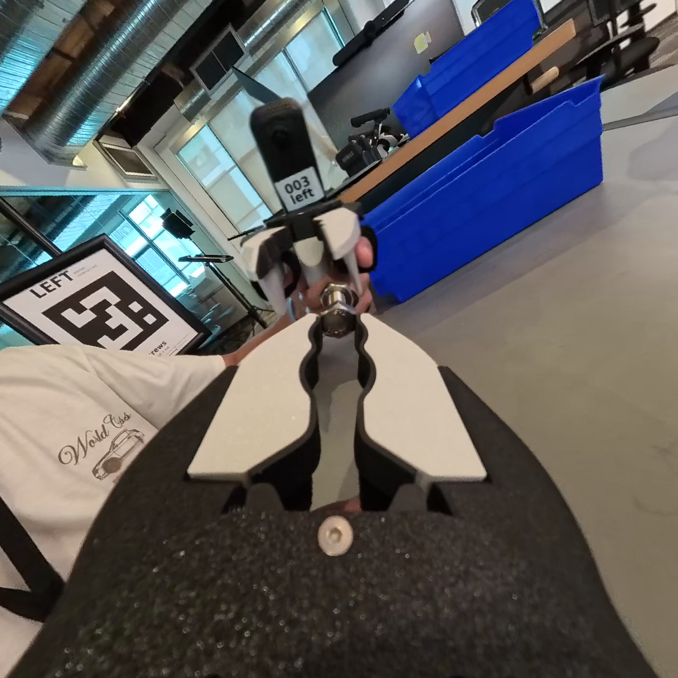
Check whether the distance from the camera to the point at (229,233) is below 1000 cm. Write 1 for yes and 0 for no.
1
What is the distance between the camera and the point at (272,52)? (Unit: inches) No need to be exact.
I'd estimate 151 in.
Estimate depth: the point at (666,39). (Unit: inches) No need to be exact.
Approximately 125 in.
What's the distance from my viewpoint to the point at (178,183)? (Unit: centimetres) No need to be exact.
About 446 cm from the camera.
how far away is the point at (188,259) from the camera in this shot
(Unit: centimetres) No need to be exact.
Approximately 201 cm.
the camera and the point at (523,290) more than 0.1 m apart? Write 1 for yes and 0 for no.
1
